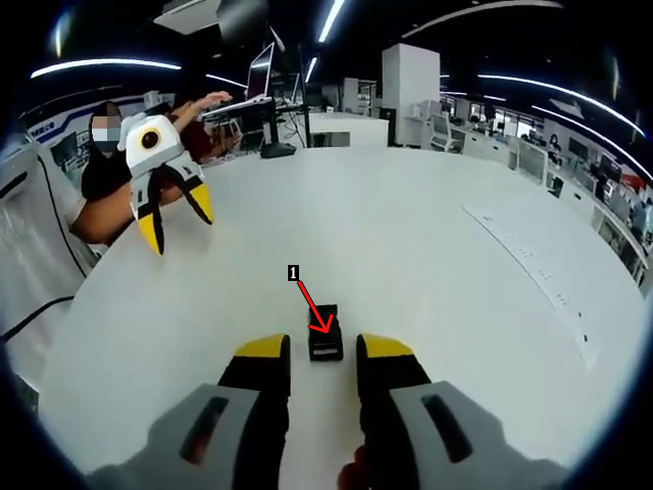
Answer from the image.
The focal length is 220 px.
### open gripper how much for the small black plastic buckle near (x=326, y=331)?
approximately 20 mm

